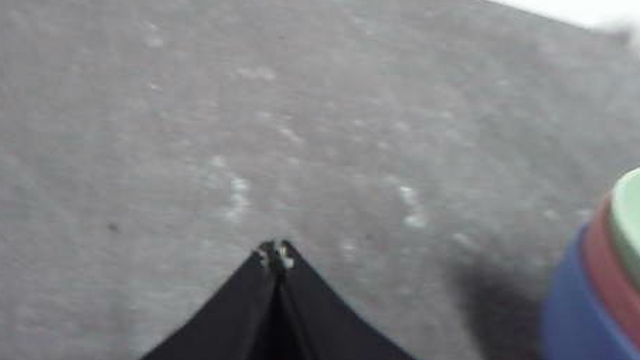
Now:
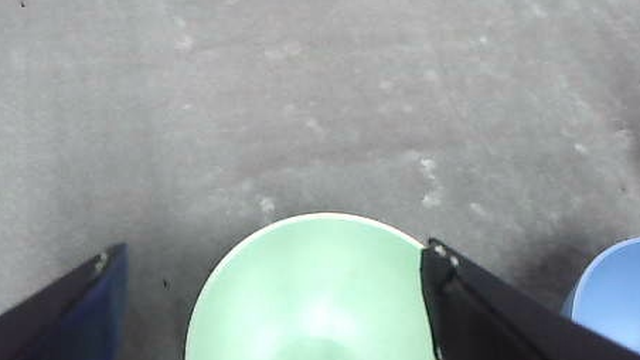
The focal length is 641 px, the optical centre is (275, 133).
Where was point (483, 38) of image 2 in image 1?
[446, 114]
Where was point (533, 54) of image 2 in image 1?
[493, 136]
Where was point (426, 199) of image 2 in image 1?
[410, 219]
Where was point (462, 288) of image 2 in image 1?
on the gripper
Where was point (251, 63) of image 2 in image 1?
[224, 72]
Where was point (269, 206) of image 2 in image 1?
[242, 186]
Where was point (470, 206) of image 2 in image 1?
[455, 235]
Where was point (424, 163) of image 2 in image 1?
[403, 189]
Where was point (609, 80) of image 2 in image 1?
[564, 171]
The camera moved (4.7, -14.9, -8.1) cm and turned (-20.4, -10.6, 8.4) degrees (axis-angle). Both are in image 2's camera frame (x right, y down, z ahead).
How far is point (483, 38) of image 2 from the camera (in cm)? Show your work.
Match in image 1: (446, 114)
Lens distortion: small
Without the rotation = (446, 114) rotated by (20.4, 10.6, -8.4) degrees = (580, -178)
Disparity in y = -178 - 38 = -216 px
Pixels from centre = -178 - 133 = -311 px
Depth = (focal length · move down - pixels from centre · move ahead) / disparity = (641 · (-14.9) - (-311) · (-8.1)) / (-216) = (-9550.9 - 2519.1) / (-216) = -12070 / (-216) = 55.9 cm
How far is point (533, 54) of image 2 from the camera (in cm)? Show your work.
Match in image 1: (493, 136)
Lens distortion: small
Without the rotation = (493, 136) rotated by (20.4, 10.6, -8.4) degrees = (640, -161)
Disparity in y = -161 - 54 = -215 px
Pixels from centre = -161 - 133 = -294 px
Depth = (focal length · move down - pixels from centre · move ahead) / disparity = (641 · (-14.9) - (-294) · (-8.1)) / (-215) = (-9550.9 - 2381.4) / (-215) = -11932.3 / (-215) = 55.5 cm
